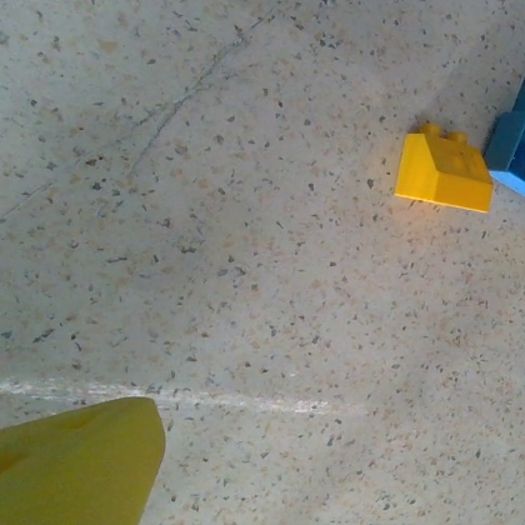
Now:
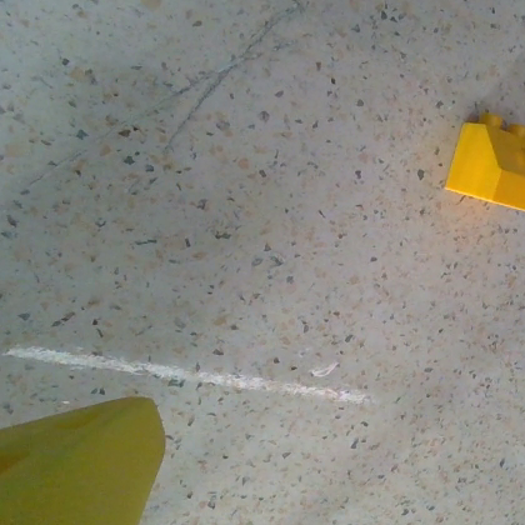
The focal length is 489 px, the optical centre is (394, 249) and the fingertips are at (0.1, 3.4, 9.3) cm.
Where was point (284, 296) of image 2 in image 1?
[250, 304]
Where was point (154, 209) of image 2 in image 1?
[122, 229]
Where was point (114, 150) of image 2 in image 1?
[82, 178]
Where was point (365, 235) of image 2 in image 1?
[323, 242]
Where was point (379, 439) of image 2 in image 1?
[354, 435]
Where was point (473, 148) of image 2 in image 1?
[415, 155]
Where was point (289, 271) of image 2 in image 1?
[253, 280]
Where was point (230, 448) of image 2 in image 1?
[209, 450]
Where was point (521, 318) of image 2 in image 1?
[482, 312]
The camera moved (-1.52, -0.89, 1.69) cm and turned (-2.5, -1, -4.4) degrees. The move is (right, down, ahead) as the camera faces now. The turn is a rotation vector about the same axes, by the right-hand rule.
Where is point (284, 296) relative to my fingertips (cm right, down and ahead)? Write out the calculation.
Match in image 1: (250, 304)
Lens distortion: small
Without the rotation = (250, 304) rotated by (2.5, 1, 4.4) degrees = (257, 272)
Parallax in x = 257 - 284 = -27 px
Pixels from centre = 257 - 394 = -137 px
Depth = (focal length * move right - pixels from centre * move ahead) / parallax = (489 * (-1.52) - (-137) * 1.69) / (-27) = (-743.28 - (-231.53)) / (-27) = -511.75 / (-27) = 19.0 cm
Right of the camera = (x - centre x) * depth / focal length = (284 - 394) * 19.0 / 489 = -4.3 cm
Down from the camera = (y - centre y) * depth / focal length = (296 - 249) * 19.0 / 489 = 1.8 cm
Offset = (right, down, depth) - fingertips = (-4.3, 1.8, 19.0) - (0.1, 3.4, 9.3) = (-4.4, -1.6, 9.7) cm
Is that point where the fingertips would close? no
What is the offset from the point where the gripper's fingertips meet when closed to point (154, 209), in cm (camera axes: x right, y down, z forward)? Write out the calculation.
Match in image 1: (122, 229)
Lens distortion: small
Without the rotation = (122, 229) rotated by (2.5, 1, 4.4) degrees = (135, 187)
Parallax in y = 187 - 209 = -22 px
Pixels from centre = 187 - 249 = -62 px
Depth = (focal length * move down - pixels from centre * move ahead) / parallax = (489 * (-0.89) - (-62) * 1.69) / (-22) = (-435.21 - (-104.78)) / (-22) = -330.43 / (-22) = 15.0 cm
Right of the camera = (x - centre x) * depth / focal length = (154 - 394) * 15.0 / 489 = -7.4 cm
Down from the camera = (y - centre y) * depth / focal length = (209 - 249) * 15.0 / 489 = -1.2 cm
Offset = (right, down, depth) - fingertips = (-7.4, -1.2, 15.0) - (0.1, 3.4, 9.3) = (-7.5, -4.6, 5.7) cm
Is that point where the fingertips would close? no
